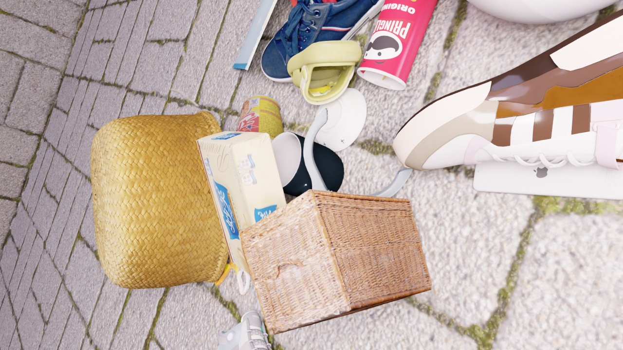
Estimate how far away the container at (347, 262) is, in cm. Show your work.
Opposite edges: (252, 273), (417, 227)
Real size across the line of sight ~ 18.8 cm
Apparent size = sqrt((417 - 252)**2 + (273 - 227)**2) = 171 px
Focal length ~ 450 px
Distance = focal length * real size / apparent size = 450 * 18.8 / 171 = 49.5 cm
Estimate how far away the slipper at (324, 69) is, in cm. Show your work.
Opposite edges: (288, 60), (360, 60)
Real size across the line of sight ~ 10.4 cm
Apparent size = 360 - 288 = 72 px
Distance = focal length * real size / apparent size = 450 * 10.4 / 72 = 65.0 cm
